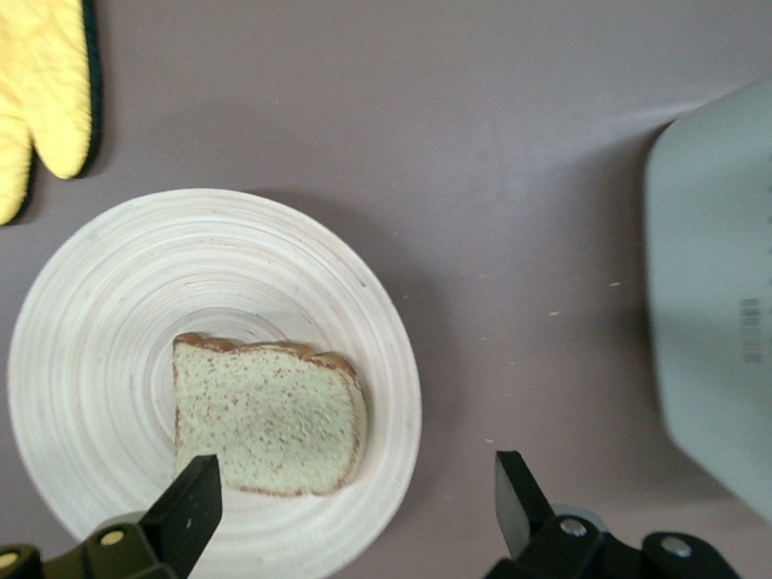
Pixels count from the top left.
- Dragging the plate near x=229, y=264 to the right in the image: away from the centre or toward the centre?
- toward the centre
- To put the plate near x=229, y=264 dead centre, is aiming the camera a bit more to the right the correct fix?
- no
